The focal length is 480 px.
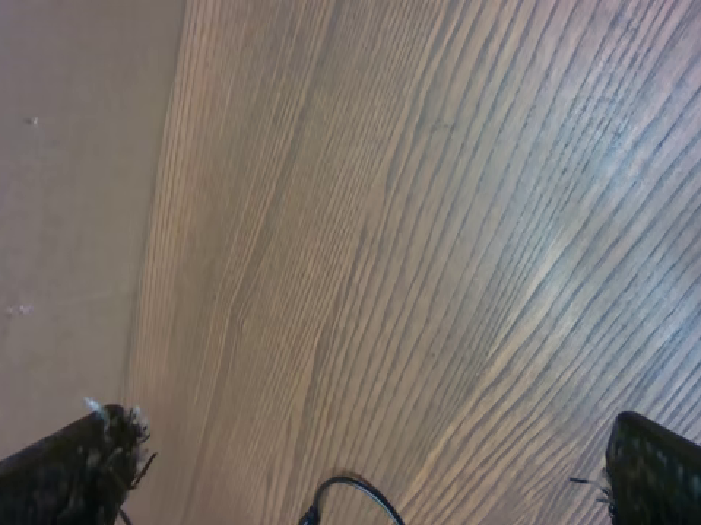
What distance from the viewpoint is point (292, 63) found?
0.36 m

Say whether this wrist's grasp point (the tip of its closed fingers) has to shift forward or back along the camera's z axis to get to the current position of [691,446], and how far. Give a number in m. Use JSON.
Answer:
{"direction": "back", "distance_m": 0.023}

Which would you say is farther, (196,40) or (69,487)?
(196,40)

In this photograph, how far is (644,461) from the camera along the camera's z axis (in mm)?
80

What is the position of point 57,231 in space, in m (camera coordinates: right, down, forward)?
(-0.275, -0.030, 0.461)

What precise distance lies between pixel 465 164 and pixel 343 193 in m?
0.10

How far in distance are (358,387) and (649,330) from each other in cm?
20.7

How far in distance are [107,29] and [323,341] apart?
12.24 inches

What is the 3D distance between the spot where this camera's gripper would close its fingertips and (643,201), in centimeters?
20.2

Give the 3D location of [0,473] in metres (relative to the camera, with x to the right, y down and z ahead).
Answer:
(-0.049, 0.030, 0.069)

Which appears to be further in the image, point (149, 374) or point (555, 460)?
point (149, 374)

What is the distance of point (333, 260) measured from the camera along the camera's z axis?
1.187 feet

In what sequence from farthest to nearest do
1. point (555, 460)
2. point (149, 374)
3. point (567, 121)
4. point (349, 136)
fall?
point (149, 374), point (349, 136), point (555, 460), point (567, 121)

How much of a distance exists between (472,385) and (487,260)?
3.30 inches

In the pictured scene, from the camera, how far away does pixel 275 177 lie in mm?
387

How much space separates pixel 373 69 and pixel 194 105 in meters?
0.20

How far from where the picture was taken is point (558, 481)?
0.28m

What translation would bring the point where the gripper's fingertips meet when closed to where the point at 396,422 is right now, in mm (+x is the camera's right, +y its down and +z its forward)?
(29, 83, 253)

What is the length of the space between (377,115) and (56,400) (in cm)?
50.8

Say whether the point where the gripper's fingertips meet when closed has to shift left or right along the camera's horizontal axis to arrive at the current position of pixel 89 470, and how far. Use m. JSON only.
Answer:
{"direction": "left", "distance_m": 0.048}

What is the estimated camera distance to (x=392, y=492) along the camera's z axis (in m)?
0.36

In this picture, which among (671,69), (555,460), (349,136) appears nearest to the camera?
(671,69)

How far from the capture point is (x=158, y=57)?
1.437ft

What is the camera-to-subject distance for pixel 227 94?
0.41 m

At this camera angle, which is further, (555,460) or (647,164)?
(555,460)

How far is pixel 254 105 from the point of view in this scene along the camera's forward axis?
389mm

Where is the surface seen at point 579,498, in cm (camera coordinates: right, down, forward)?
(13.5, 13.9, 26.9)
